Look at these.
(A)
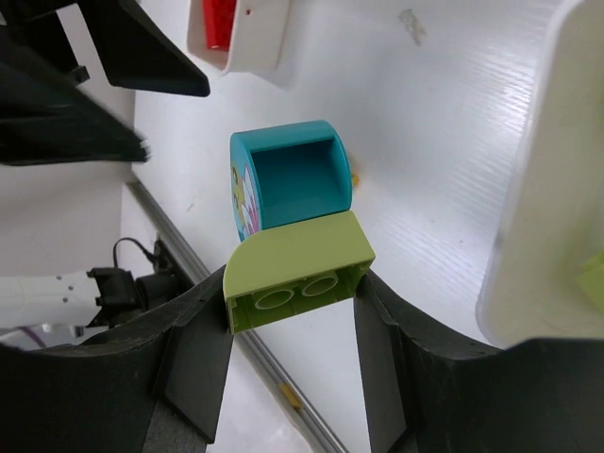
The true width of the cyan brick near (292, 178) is 32 millimeters.
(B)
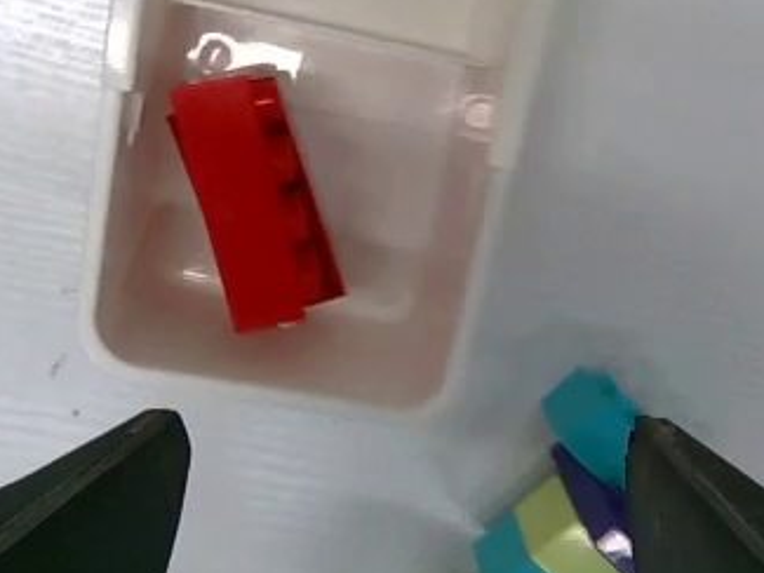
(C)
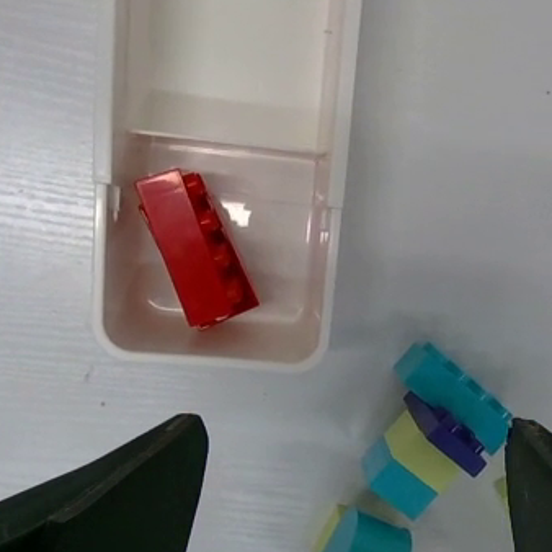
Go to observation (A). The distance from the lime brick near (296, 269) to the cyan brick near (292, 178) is 32 millimeters.
